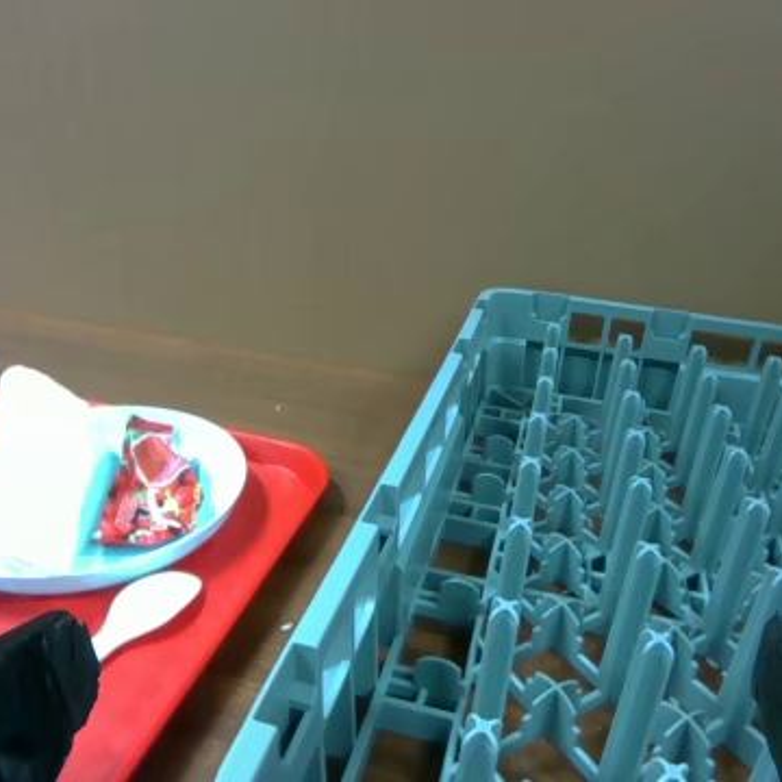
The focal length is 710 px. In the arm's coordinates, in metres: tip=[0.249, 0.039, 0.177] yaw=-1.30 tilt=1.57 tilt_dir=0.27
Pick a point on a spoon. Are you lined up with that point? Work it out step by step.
Spoon: at (146, 613)
Spot straight below the gripper: below the image
Offset right in the image ≈ -0.122 m
Offset up in the image ≈ 0.197 m
Image right, in the arm's axes = (cos(yaw), sin(yaw)) = (cos(-1.30), sin(-1.30)) = (0.267, -0.964)
Image up, in the arm's axes = (-sin(yaw), cos(yaw)) = (0.964, 0.267)
Move = offset right * image right + offset up * image up = -0.122 * (0.267, -0.964) + 0.197 * (0.964, 0.267) = (0.157, 0.170) m
New position = tip + move = (0.249, 0.039) + (0.157, 0.170) = (0.406, 0.209) m
Length of the move = sqrt(0.157^2 + 0.170^2) = 0.231 m
Lined up (within 0.02 m)? 0.231 >= 0.02, so no
